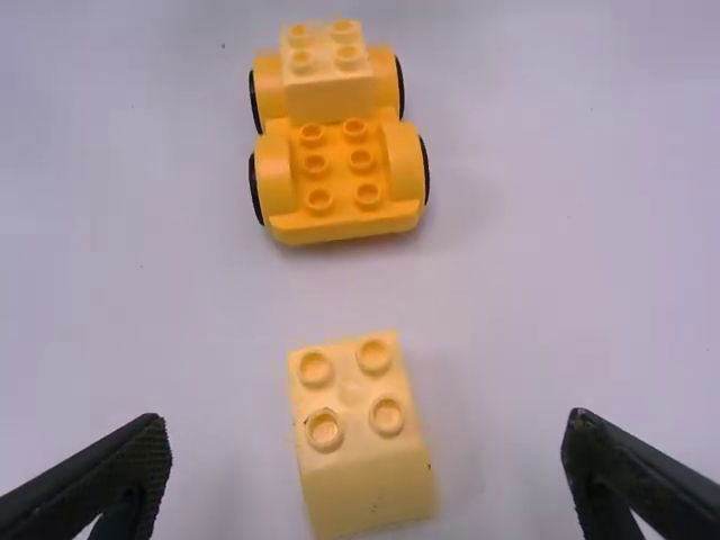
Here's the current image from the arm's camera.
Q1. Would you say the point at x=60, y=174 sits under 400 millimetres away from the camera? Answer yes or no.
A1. yes

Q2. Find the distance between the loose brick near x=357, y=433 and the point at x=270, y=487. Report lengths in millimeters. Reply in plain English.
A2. approx 34 millimetres

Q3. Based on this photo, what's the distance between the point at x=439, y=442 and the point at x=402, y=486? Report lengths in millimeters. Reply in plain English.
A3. The distance is about 24 millimetres.

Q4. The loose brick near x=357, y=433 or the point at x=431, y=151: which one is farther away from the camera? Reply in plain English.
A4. It's the point at x=431, y=151.

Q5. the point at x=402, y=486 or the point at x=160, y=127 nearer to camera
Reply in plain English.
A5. The point at x=402, y=486, it seems.

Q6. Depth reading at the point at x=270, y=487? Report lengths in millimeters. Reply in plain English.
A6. Approximately 124 millimetres.

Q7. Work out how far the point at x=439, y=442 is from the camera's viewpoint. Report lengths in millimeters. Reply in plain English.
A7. Roughly 129 millimetres from the viewpoint.

